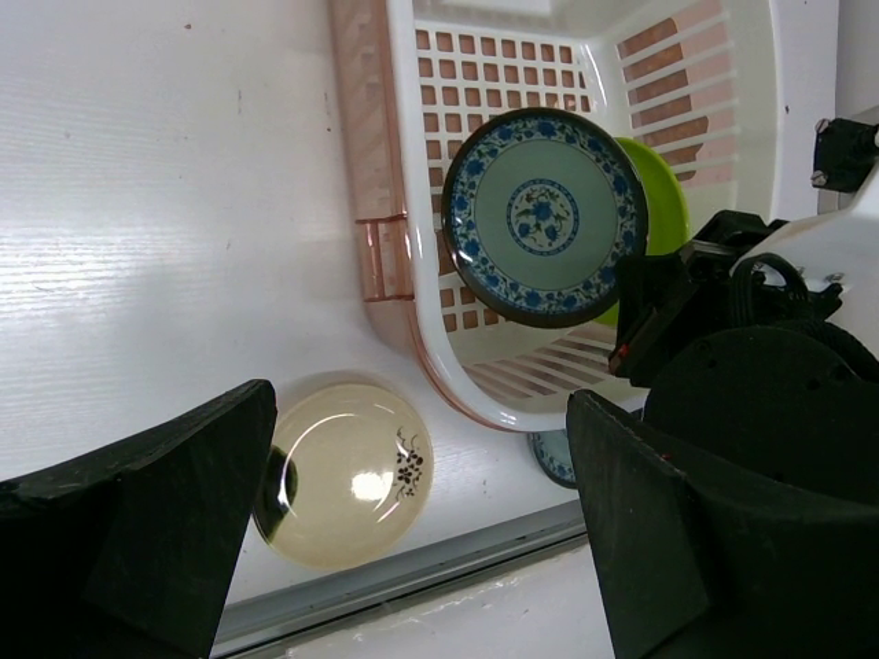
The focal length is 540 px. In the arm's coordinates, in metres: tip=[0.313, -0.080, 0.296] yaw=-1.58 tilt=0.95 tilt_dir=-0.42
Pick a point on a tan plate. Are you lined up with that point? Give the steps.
Tan plate: pixel (350, 474)
Where the gripper would land if lowered straight down: (247, 341)
Gap right in the picture ~ 0.080 m
Gap up in the picture ~ -0.111 m
Picture right, in the arm's axes = (cos(yaw), sin(yaw)) = (cos(-1.58), sin(-1.58)) = (-0.009, -1.000)
Picture up, in the arm's axes = (-sin(yaw), cos(yaw)) = (1.000, -0.009)
Move = gap right * picture right + gap up * picture up = 0.080 * (-0.009, -1.000) + (-0.111) * (1.000, -0.009) = (-0.112, -0.079) m
Target = tip + move = (0.313, -0.080) + (-0.112, -0.079) = (0.201, -0.159) m
Length of the move = sqrt((-0.112)**2 + (-0.079)**2) = 0.137 m
Lined up (within 0.02 m)? 0.137 >= 0.02, so no
